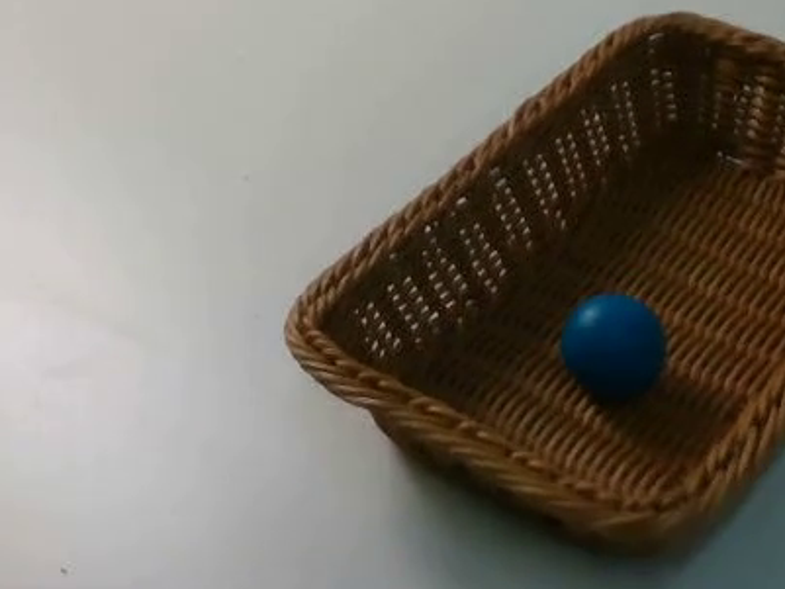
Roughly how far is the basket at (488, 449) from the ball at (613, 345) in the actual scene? 0.084 m
